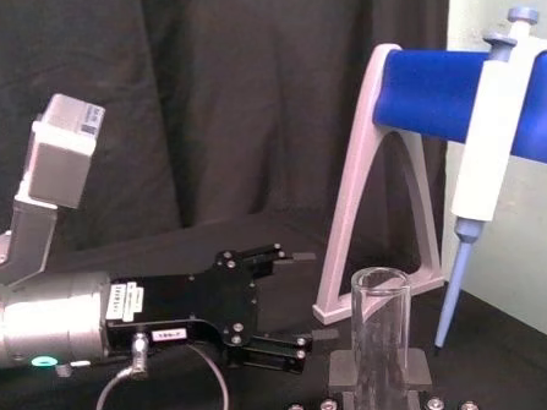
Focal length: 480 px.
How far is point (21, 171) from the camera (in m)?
0.614
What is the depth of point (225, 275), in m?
0.348
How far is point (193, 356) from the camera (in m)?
0.454
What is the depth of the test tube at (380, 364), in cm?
13.8
